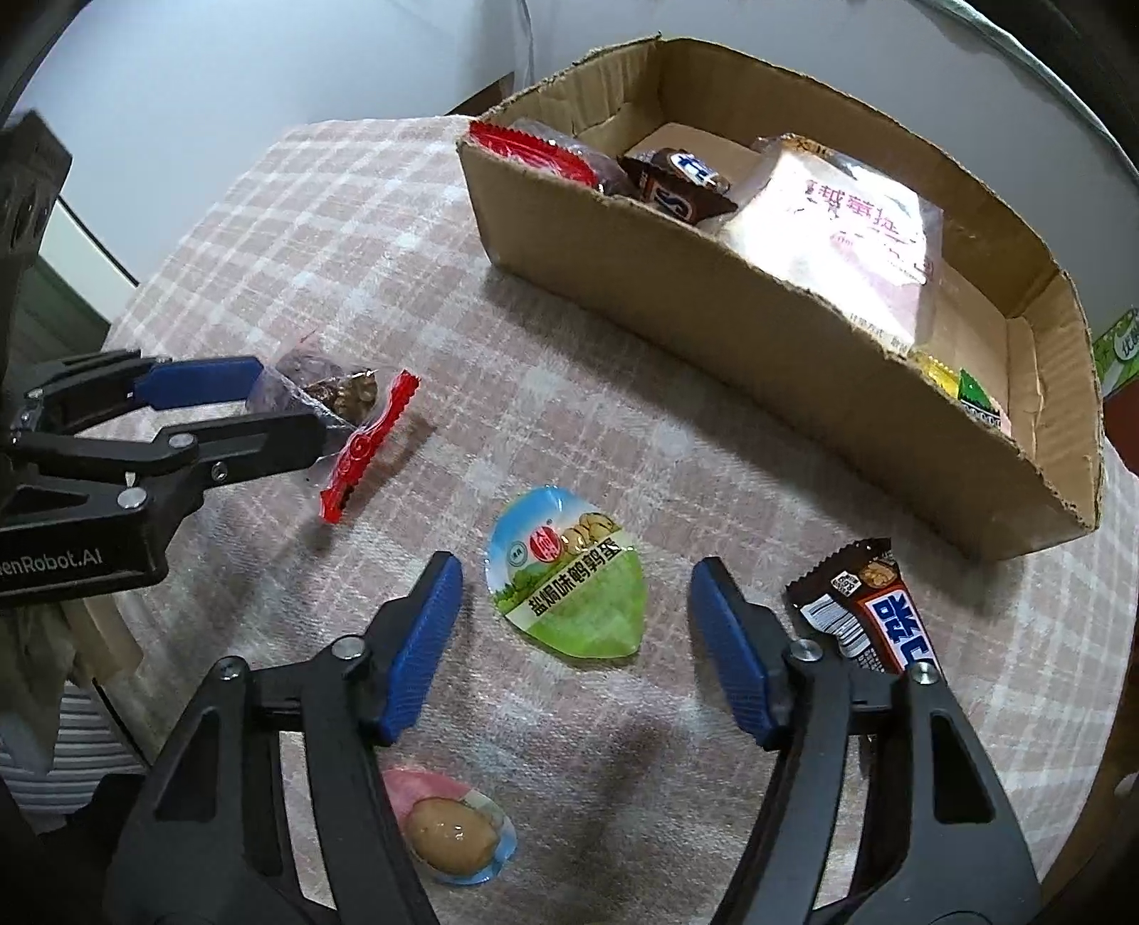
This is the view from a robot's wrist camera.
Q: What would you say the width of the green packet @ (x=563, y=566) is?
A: approx. 47 millimeters
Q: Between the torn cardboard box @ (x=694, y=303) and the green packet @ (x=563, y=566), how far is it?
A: approx. 81 millimeters
